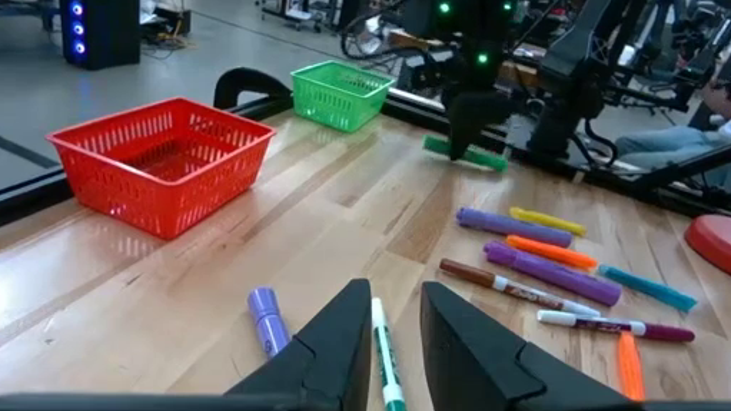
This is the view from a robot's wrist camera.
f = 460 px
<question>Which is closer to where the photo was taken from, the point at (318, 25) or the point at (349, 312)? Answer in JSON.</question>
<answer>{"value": "point at (349, 312)"}</answer>
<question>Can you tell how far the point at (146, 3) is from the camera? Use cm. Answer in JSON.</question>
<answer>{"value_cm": 435.0}</answer>
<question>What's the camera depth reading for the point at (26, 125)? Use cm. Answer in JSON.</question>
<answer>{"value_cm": 239.5}</answer>
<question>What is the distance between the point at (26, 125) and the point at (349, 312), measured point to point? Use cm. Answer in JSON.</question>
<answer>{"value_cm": 293.8}</answer>
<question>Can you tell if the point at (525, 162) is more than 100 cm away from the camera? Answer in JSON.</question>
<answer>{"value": false}</answer>
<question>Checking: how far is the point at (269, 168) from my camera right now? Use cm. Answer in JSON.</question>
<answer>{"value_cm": 50.3}</answer>
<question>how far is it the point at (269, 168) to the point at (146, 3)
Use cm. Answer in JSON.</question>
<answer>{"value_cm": 468.1}</answer>
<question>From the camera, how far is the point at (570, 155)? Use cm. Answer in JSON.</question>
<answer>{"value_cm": 72.9}</answer>
